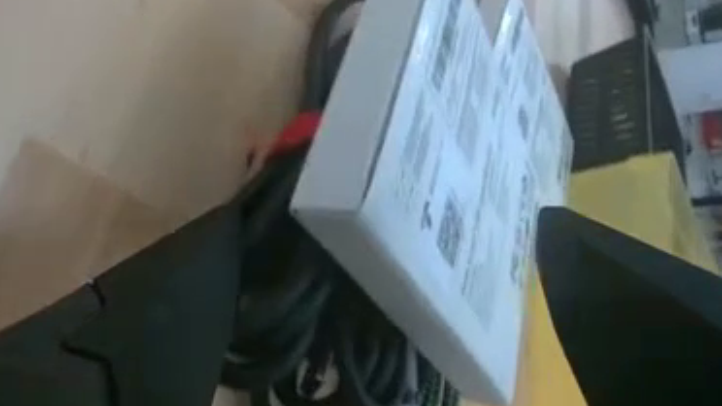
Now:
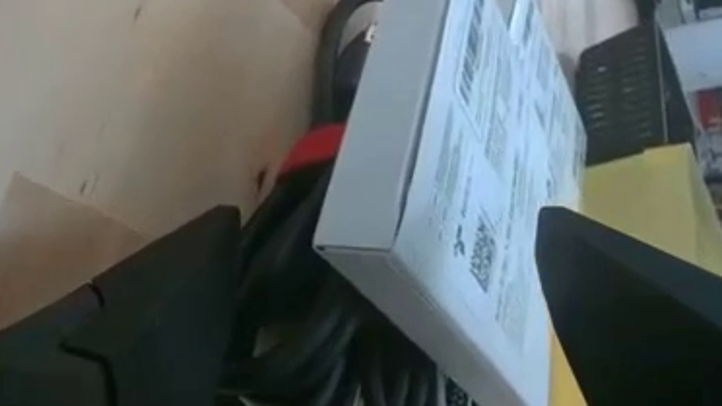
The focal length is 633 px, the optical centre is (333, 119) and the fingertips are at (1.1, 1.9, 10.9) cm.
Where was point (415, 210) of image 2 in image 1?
[382, 181]
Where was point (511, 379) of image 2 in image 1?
[477, 354]
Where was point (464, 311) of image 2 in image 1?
[430, 282]
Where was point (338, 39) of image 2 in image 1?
[329, 35]
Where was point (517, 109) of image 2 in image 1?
[492, 105]
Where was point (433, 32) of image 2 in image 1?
[408, 26]
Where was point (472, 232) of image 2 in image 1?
[440, 209]
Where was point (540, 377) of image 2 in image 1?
[508, 356]
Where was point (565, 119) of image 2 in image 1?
[552, 126]
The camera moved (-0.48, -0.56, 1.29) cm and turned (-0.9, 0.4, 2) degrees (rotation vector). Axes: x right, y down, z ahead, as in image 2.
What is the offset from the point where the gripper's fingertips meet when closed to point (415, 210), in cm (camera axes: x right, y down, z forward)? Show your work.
Same point in image 1: (382, 181)
Lens distortion: small
Corrected for the turn = (382, 181) rotated by (0.9, -0.4, -2) degrees = (379, 169)
Shift in y = 169 - 210 = -41 px
Pixels from centre = 169 - 119 = 50 px
Depth = (focal length * move down - pixels from centre * move ahead) / shift = (633 * (-0.56) - 50 * 1.29) / (-41) = (-354.48 - 64.5) / (-41) = -418.98 / (-41) = 10.2 cm
Right of the camera = (x - centre x) * depth / focal length = (415 - 333) * 10.2 / 633 = 1.3 cm
Down from the camera = (y - centre y) * depth / focal length = (210 - 119) * 10.2 / 633 = 1.5 cm
Offset = (right, down, depth) - fingertips = (1.3, 1.5, 10.2) - (1.1, 1.9, 10.9) = (0.2, -0.4, -0.7) cm
Is that point where the fingertips would close? yes
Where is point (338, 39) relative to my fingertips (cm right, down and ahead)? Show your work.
Same point in image 1: (329, 35)
Lens distortion: small
Corrected for the turn = (329, 35) rotated by (0.9, -0.4, -2) degrees = (321, 25)
Shift in x = 321 - 338 = -17 px
Pixels from centre = 321 - 333 = -12 px
Depth = (focal length * move right - pixels from centre * move ahead) / shift = (633 * (-0.48) - (-12) * 1.29) / (-17) = (-303.84 - (-15.48)) / (-17) = -288.36 / (-17) = 17.0 cm
Right of the camera = (x - centre x) * depth / focal length = (338 - 333) * 17.0 / 633 = 0.1 cm
Down from the camera = (y - centre y) * depth / focal length = (39 - 119) * 17.0 / 633 = -2.1 cm
Offset = (right, down, depth) - fingertips = (0.1, -2.1, 17.0) - (1.1, 1.9, 10.9) = (-1.0, -4.0, 6.1) cm
Is that point where the fingertips would close? no
